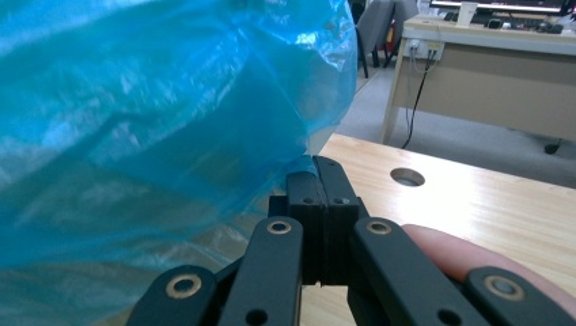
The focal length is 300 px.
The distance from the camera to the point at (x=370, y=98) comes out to 2.7 meters.
